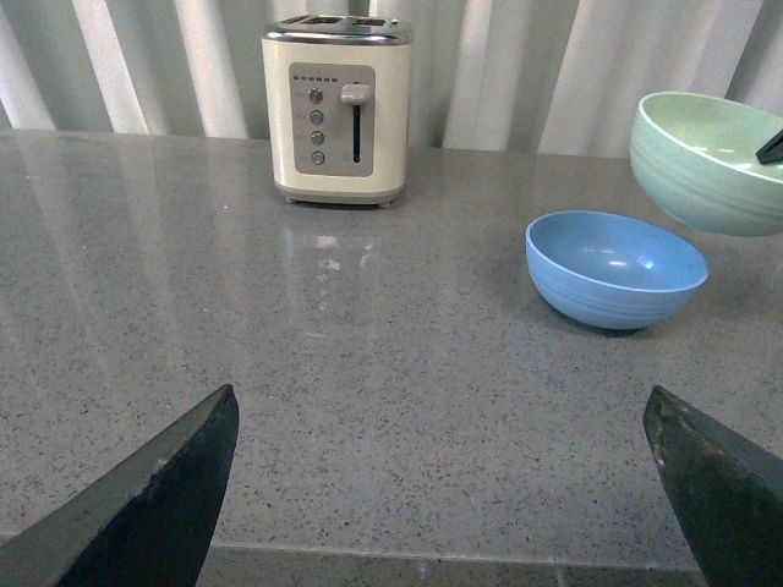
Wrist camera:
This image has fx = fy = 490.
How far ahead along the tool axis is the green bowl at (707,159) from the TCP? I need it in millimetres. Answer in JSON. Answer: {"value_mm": 226}
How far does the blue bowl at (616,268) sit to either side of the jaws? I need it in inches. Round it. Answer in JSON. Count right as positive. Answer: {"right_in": 8}
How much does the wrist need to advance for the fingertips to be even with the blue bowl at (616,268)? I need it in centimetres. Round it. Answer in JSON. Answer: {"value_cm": 31}
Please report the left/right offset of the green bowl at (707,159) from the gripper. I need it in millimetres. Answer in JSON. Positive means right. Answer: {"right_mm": 188}
